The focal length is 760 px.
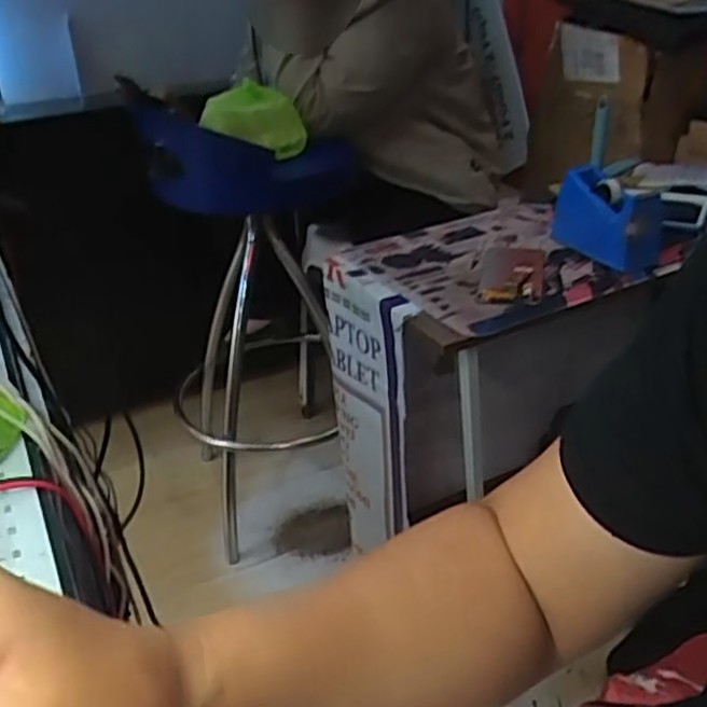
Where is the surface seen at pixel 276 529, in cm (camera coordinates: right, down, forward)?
(-15.0, 34.3, 147.6)

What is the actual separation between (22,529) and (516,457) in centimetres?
98.0

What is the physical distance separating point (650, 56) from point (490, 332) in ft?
2.47

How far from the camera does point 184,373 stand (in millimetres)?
1689

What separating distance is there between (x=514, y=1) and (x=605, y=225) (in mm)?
1129

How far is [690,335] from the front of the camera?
29.5 cm

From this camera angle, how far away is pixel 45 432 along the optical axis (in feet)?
1.68

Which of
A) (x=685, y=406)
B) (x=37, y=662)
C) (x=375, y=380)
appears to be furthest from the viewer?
(x=375, y=380)

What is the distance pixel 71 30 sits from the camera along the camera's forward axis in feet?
5.62

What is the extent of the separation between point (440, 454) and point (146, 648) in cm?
98.6

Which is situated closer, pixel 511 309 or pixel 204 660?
pixel 204 660

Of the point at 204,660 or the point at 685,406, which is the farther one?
the point at 685,406

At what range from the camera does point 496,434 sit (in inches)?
48.49

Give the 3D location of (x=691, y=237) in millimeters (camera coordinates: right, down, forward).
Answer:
(426, -146, 955)

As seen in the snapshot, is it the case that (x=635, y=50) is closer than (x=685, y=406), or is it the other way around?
(x=685, y=406)

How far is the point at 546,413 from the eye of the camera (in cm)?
126.4

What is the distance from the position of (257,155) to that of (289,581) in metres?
0.79

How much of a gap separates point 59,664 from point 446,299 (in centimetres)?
66.7

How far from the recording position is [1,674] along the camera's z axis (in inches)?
8.00

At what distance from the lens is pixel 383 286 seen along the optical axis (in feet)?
2.89

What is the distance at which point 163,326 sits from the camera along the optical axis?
1474 mm

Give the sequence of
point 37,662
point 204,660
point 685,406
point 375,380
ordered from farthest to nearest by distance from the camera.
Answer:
1. point 375,380
2. point 685,406
3. point 204,660
4. point 37,662

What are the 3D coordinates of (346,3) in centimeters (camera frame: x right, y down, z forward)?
(-1.2, -59.2, 128.2)
